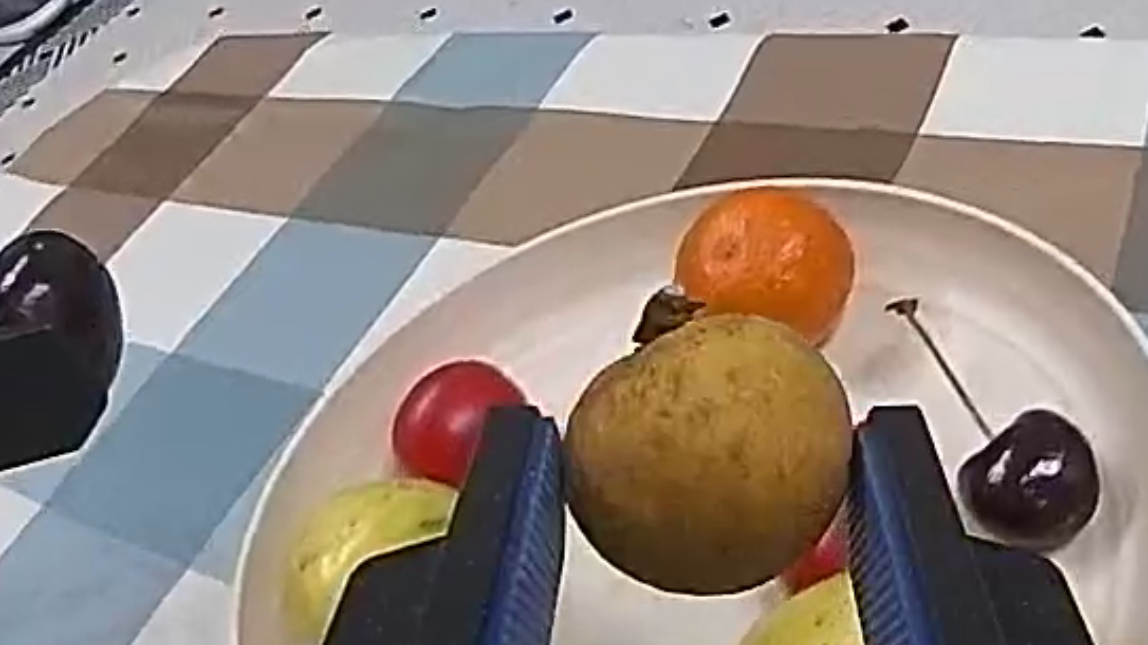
**How wide is the brown-speckled pear from the gripper's point of view? Use a full sentence.**
A grasp on the brown-speckled pear requires a jaw opening of about 2.6 cm.

**Which one is farther, camera-wise: the orange at 762,252 or the brown-speckled pear? Use a full sentence.**
In this photo, of the orange at 762,252 and the brown-speckled pear, the more distant one is the orange.

**What distance is there between the brown-speckled pear at 702,443 and the orange at 762,252? Use a full sentence.**
The distance separating the brown-speckled pear at 702,443 and the orange at 762,252 is roughly 17.6 cm.

